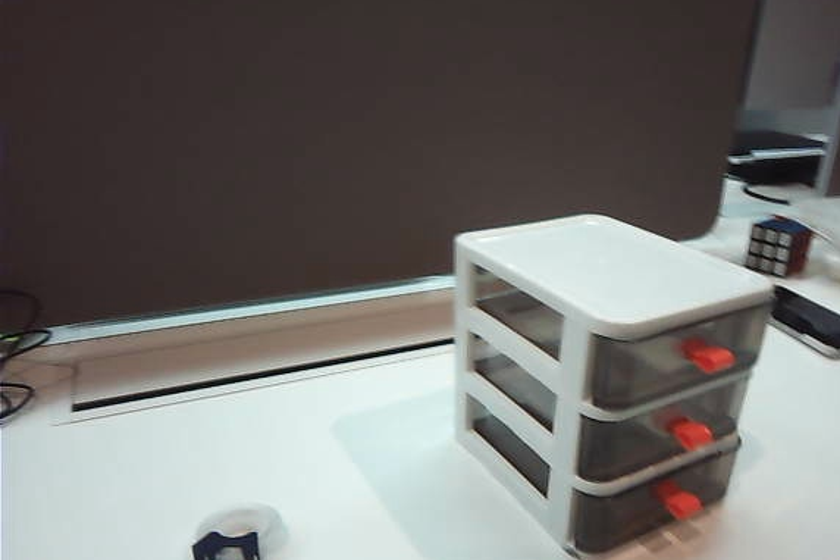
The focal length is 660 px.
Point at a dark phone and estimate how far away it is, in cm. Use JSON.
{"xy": [830, 321], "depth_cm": 70.4}
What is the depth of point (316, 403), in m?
0.548
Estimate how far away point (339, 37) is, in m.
0.599
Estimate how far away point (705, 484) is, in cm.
43.3
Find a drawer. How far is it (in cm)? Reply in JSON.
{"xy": [610, 287], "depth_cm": 36.9}
